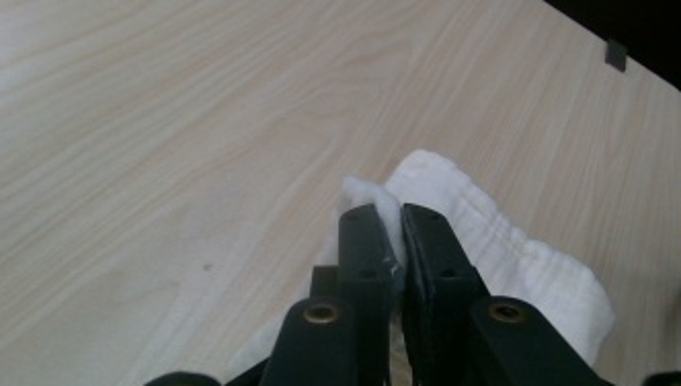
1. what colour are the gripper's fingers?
the gripper's fingers are black.
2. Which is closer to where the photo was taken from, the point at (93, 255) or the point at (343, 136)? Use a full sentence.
Of the point at (93, 255) and the point at (343, 136), the camera is closer to the point at (93, 255).
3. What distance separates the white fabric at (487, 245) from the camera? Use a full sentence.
From the viewpoint of this photo, the white fabric at (487, 245) is 8.5 in away.
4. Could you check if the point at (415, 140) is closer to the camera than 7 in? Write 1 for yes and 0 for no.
0
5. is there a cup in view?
no, there's no cup
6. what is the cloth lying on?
a wood-grain surface
